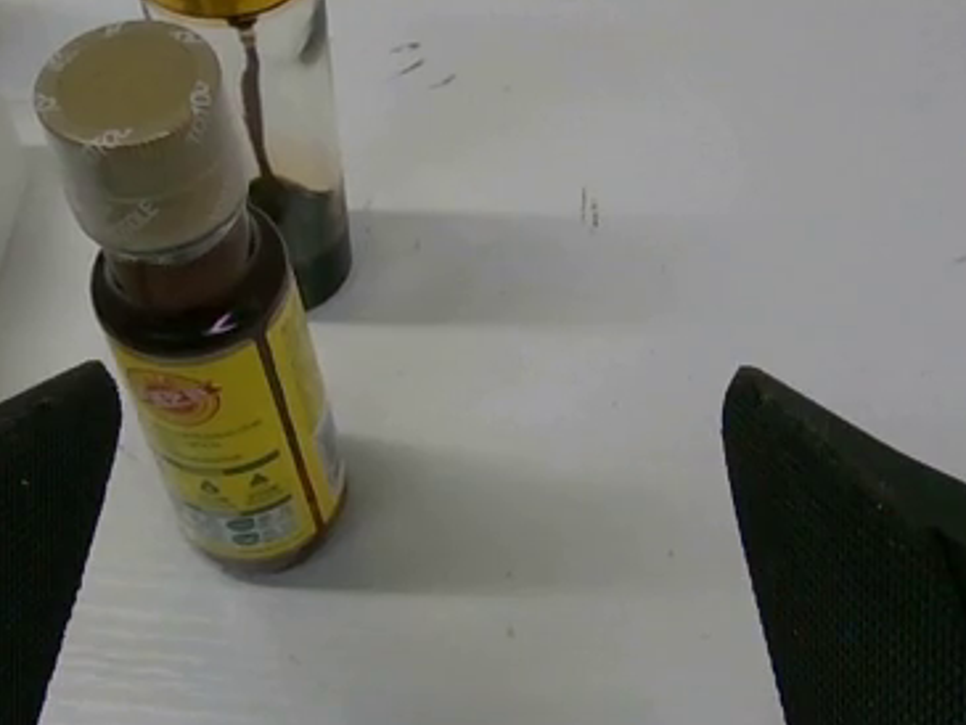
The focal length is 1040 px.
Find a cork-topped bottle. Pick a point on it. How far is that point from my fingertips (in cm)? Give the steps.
Where the fingertips would meet: at (416, 388), depth ≈ 14.9 cm
Cork-topped bottle: at (213, 342), depth ≈ 17.9 cm
Ahead = object depth - fingertip depth = 17.9 - 14.9 = 3.0 cm
Right of the fingertips ≈ -3.6 cm
Down from the fingertips ≈ -0.4 cm
Distance = sqrt(ahead^2 + right^2 + down^2) = sqrt(3.0^2 + (-3.6)^2 + (-0.4)^2) = 4.7 cm
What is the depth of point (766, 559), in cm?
12.7
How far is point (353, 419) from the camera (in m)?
0.28
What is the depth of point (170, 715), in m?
0.24
